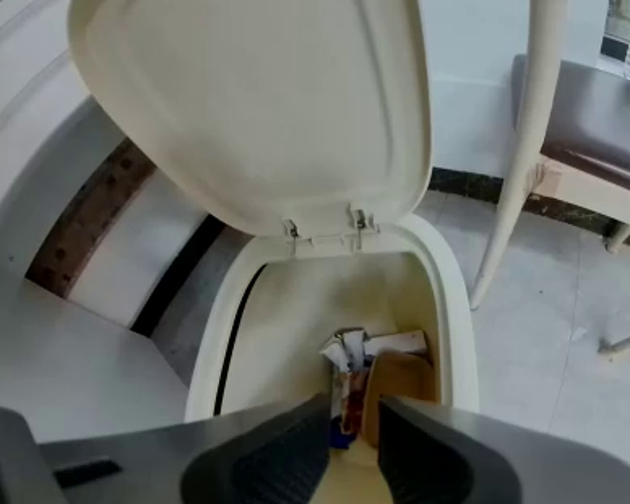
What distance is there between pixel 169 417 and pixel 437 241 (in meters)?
0.669

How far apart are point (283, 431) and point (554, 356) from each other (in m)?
0.582

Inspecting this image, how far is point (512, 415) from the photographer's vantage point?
31.5cm

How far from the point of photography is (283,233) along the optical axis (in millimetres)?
235

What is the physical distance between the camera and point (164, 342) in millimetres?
757

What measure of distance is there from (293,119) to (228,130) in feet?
0.146

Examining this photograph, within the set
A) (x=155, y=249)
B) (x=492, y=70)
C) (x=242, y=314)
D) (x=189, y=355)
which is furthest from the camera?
(x=155, y=249)

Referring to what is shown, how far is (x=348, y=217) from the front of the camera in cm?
20.5

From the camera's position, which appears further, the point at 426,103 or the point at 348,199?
the point at 348,199

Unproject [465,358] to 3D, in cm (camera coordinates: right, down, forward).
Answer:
(9.5, 6.7, 12.9)

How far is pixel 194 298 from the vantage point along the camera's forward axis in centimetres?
81.5

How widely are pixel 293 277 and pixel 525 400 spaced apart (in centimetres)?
50.1

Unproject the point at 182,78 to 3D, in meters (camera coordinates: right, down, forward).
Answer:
(-0.077, -0.099, 0.121)

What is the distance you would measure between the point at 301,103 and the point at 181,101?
0.074 metres

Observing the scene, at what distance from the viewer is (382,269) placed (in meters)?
0.217

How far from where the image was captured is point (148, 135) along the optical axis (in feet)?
0.483

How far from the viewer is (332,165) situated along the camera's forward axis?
168mm

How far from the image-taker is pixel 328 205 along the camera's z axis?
0.664 ft

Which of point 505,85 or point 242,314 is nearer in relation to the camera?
point 242,314

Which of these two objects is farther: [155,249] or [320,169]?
[155,249]

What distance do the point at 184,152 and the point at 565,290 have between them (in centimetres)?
71.7

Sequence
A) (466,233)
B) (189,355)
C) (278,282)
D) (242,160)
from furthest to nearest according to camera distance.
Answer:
(189,355) → (466,233) → (278,282) → (242,160)

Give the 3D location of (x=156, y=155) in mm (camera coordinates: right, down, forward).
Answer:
(-114, -70, 160)
